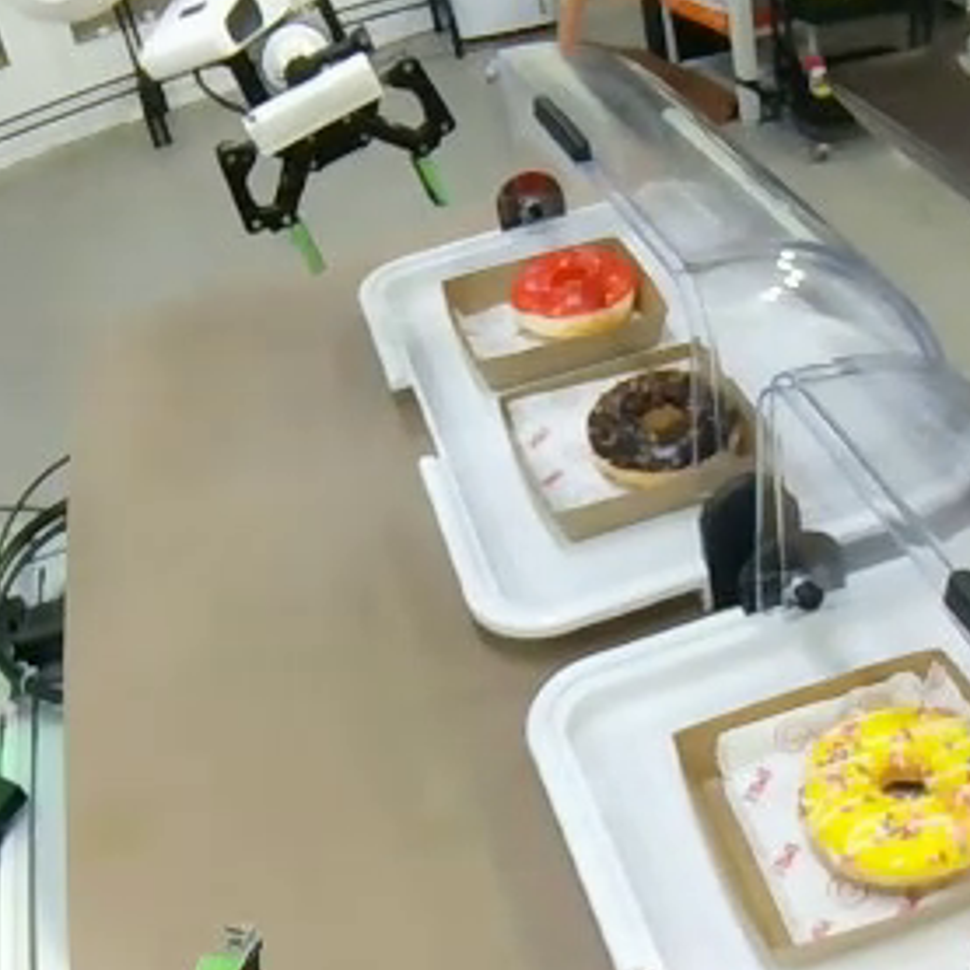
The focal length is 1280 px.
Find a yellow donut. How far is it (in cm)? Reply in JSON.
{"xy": [908, 789], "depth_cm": 55.2}
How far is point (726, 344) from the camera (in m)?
0.572
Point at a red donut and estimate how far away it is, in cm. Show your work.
Location: (572, 292)
Opposite edges: (513, 303), (637, 282)
Size in pixels = sqrt((637 - 513)**2 + (303 - 282)**2) = 126 px
Physical size ~ 9.1 cm
Distance from the camera = focal length * physical size / size in pixels = 1280 * 9.1 / 126 = 92.4 cm
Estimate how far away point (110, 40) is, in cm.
372.1
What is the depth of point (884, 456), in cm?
47.9
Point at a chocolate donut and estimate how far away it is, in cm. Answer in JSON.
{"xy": [667, 421], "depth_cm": 76.8}
